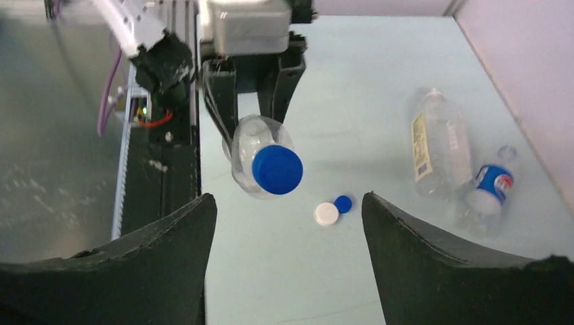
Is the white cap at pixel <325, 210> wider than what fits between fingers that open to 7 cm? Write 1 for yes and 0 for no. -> 0
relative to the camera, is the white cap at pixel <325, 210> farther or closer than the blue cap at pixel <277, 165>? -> Farther.
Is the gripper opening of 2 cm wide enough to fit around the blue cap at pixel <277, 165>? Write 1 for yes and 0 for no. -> 0
